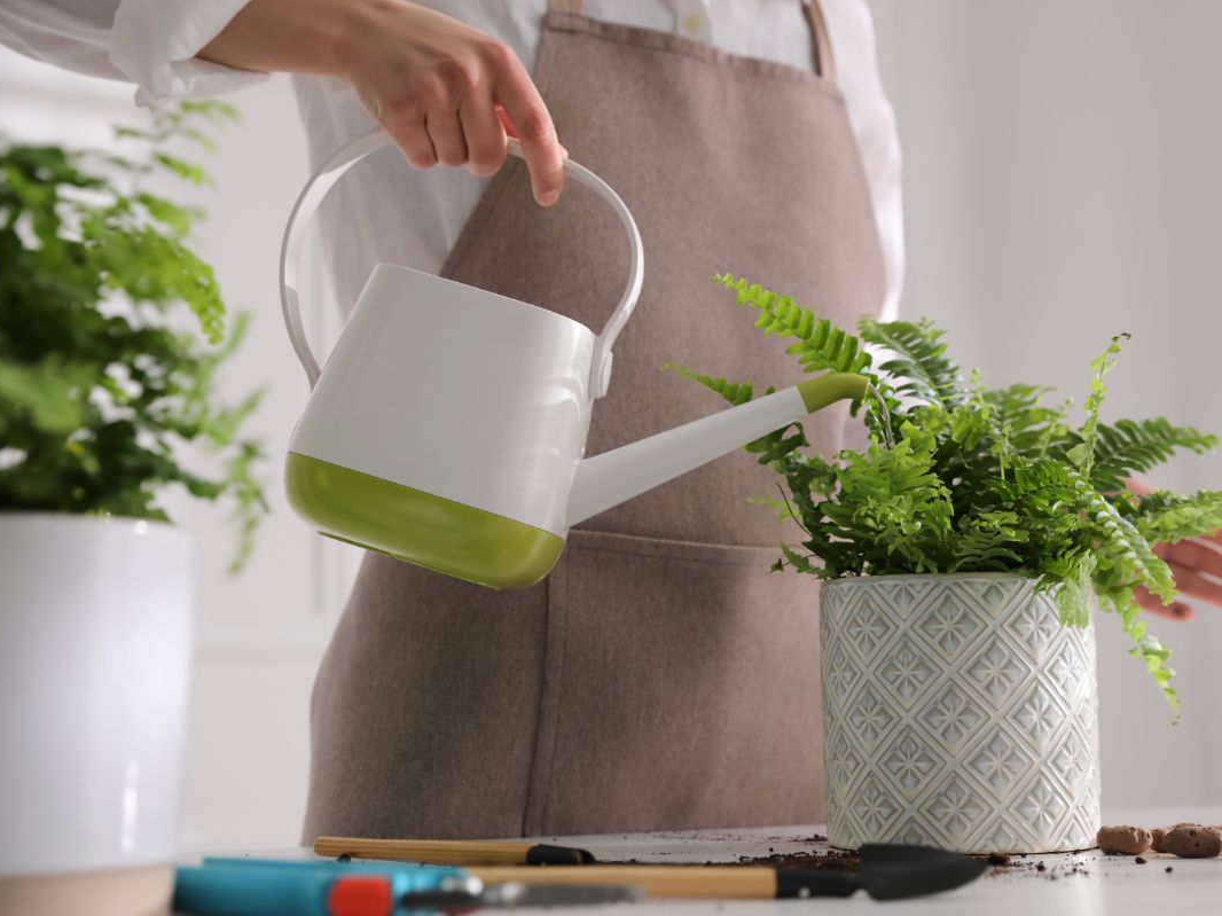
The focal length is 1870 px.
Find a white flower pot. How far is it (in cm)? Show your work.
Position in the image: (956, 714)
Edge pixels: (824, 585), (1088, 846)
Size in pixels = sqrt((1088 - 824)^2 + (846 - 585)^2) = 371 px
Actual size: about 17.6 cm
Depth = focal length * actual size / size in pixels = 1870 * 17.6 / 371 = 88.7 cm
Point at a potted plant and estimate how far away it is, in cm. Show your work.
Position in the image: (971, 584)
Edge pixels: (938, 330), (1004, 847)
Size in pixels = sqrt((1004 - 938)^2 + (847 - 330)^2) = 521 px
Actual size: about 24.9 cm
Depth = focal length * actual size / size in pixels = 1870 * 24.9 / 521 = 89.4 cm
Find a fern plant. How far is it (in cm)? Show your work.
Position in the image: (979, 479)
Edge pixels: (676, 369), (1205, 534)
Size in pixels = sqrt((1205 - 676)^2 + (534 - 369)^2) = 554 px
Actual size: about 27.1 cm
Depth = focal length * actual size / size in pixels = 1870 * 27.1 / 554 = 91.5 cm
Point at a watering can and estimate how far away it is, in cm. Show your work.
Position in the image: (479, 413)
Edge pixels: (310, 397), (859, 397)
Size in pixels = 859 - 310 = 549 px
Actual size: about 25.0 cm
Depth = focal length * actual size / size in pixels = 1870 * 25.0 / 549 = 85.2 cm
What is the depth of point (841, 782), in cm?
91.5
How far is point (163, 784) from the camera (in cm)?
64.8
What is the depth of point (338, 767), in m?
1.129
